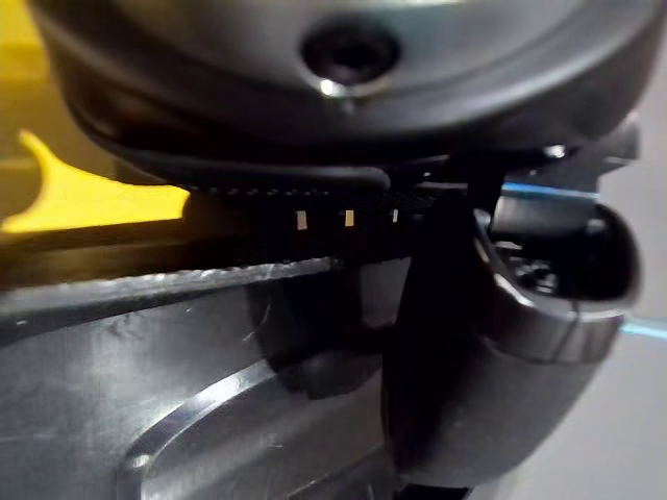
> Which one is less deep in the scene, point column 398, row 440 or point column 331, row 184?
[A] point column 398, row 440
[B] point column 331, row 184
B
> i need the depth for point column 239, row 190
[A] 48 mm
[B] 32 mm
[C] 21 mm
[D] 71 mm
D
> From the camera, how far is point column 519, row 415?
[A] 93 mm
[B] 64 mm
B
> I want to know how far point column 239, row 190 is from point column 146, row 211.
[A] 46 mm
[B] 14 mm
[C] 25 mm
C
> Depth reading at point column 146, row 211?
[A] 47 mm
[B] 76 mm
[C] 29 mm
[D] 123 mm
B
